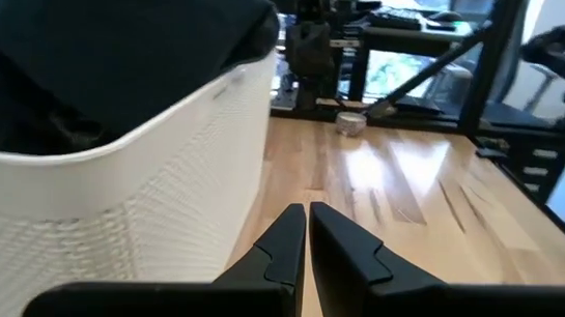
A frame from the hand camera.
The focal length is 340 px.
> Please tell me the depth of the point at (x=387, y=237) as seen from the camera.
42.5 cm
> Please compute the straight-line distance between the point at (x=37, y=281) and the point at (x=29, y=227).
3.1 cm
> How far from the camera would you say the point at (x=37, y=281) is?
13.1 cm
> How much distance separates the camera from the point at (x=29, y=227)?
11.6 cm
